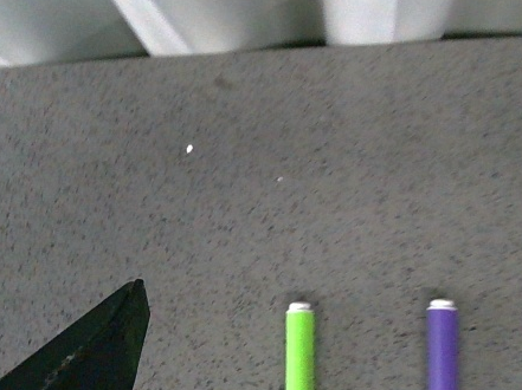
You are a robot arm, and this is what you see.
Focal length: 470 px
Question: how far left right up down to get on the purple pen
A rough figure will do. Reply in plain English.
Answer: Approximately 72 mm right and 137 mm down.

